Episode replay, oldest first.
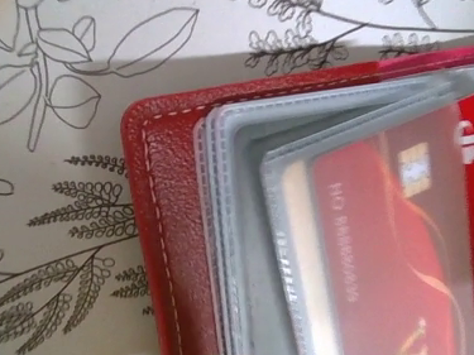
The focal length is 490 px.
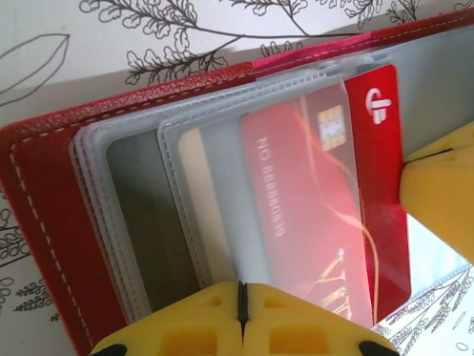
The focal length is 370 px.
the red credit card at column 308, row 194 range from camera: 99 mm.
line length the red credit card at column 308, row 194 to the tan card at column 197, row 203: 32 mm.
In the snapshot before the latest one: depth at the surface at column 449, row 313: 124 mm.
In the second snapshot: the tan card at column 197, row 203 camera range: 84 mm.
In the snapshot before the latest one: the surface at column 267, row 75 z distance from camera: 106 mm.
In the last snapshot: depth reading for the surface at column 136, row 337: 67 mm.
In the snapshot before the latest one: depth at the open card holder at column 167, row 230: 95 mm.
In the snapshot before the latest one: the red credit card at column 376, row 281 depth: 111 mm.
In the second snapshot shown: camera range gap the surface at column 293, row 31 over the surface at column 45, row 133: 29 mm.
